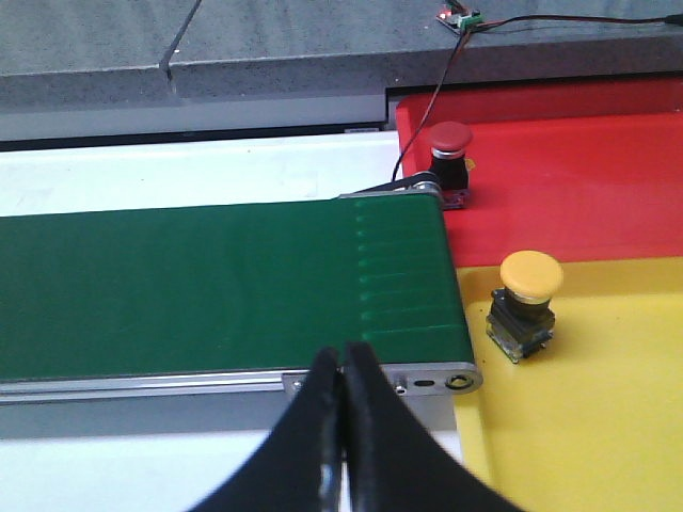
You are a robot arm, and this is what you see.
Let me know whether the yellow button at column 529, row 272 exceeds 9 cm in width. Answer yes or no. no
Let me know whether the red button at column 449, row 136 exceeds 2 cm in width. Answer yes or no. yes
